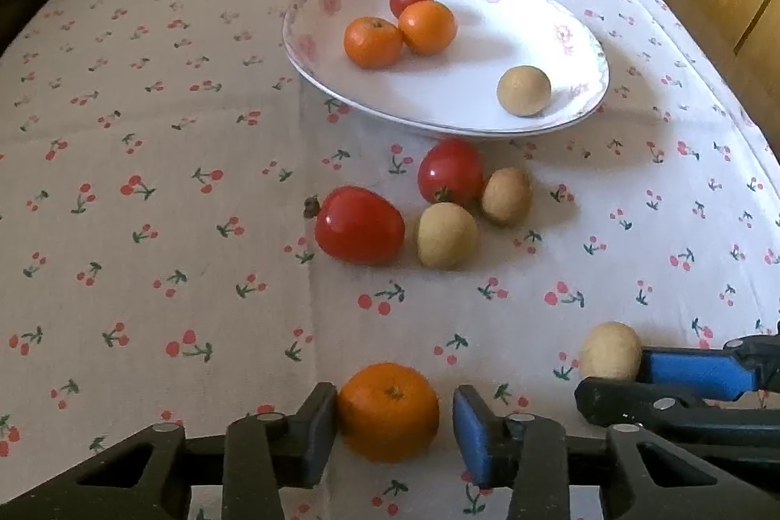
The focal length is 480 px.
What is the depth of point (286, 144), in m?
0.225
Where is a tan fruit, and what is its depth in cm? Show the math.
Pixel: (448, 232)
Edge pixels: (447, 202), (447, 268)
Size in pixels = 268 − 202 = 66 px
Physical size ≈ 2.7 cm
Distance from the camera = focal length × physical size ÷ size in pixels = 480 × 2.7 ÷ 66 = 19.6 cm
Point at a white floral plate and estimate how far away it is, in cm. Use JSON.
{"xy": [508, 24], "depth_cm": 27.9}
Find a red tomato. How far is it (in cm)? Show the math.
Pixel: (451, 174)
Edge pixels: (419, 167), (483, 175)
Size in pixels = √((483 − 419)² + (175 − 167)²) = 64 px
Physical size ≈ 2.9 cm
Distance from the camera = focal length × physical size ÷ size in pixels = 480 × 2.9 ÷ 64 = 21.8 cm
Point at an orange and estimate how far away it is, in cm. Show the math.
Pixel: (387, 408)
Edge pixels: (341, 431), (434, 393)
Size in pixels = √((434 − 341)² + (431 − 393)²) = 100 px
Physical size ≈ 3.1 cm
Distance from the camera = focal length × physical size ÷ size in pixels = 480 × 3.1 ÷ 100 = 14.9 cm
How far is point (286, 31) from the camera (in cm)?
21.8
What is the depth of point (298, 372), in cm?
17.5
